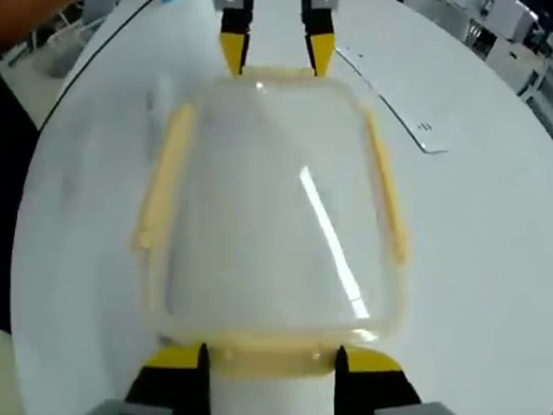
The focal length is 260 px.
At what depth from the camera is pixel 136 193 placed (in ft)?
0.826

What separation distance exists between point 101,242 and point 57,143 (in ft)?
0.756

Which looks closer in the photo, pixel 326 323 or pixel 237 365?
pixel 237 365

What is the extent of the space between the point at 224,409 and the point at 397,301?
0.174m

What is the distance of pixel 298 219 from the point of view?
242mm

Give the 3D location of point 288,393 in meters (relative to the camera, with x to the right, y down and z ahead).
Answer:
(0.011, 0.144, 0.167)

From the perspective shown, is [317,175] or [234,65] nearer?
[234,65]

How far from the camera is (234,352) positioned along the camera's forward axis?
10.2 centimetres

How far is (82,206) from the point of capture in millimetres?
242

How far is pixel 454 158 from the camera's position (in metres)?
0.299

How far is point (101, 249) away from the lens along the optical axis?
21.9cm

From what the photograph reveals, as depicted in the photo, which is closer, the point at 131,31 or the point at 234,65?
the point at 234,65

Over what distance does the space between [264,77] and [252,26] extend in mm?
389

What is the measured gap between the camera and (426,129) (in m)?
0.321

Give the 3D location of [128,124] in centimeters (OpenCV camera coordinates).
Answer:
(-20.0, -11.8, 30.6)

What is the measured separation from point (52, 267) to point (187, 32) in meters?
0.526

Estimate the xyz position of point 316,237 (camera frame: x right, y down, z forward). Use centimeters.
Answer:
(3.6, 2.7, 23.3)

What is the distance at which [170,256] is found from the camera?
21.6 centimetres

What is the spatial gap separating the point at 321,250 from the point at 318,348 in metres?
0.127

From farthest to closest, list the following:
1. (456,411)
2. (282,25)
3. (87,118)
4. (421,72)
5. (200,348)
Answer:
(282,25)
(421,72)
(87,118)
(456,411)
(200,348)

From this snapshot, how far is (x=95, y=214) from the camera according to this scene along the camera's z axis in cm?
23.8

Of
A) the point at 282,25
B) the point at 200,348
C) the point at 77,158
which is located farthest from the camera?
the point at 282,25

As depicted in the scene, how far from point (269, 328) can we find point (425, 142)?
0.303 m
